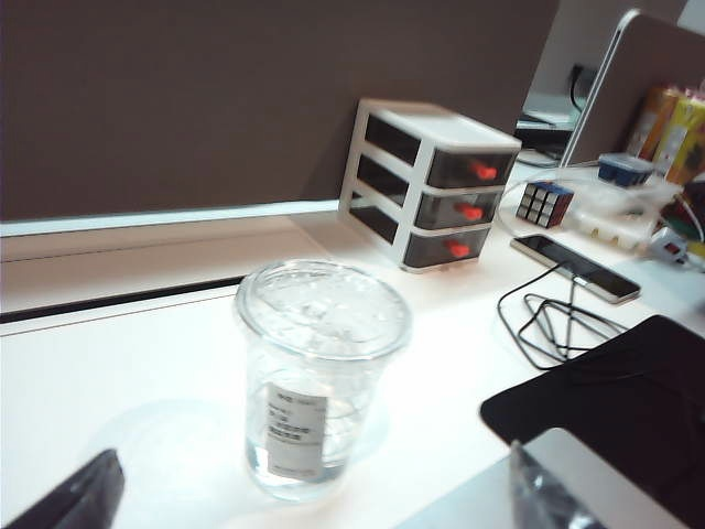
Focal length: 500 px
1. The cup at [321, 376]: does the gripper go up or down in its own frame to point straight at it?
down
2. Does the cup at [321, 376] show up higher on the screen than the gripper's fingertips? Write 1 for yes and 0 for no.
1
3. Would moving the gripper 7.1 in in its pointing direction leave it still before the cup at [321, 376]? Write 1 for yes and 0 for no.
0
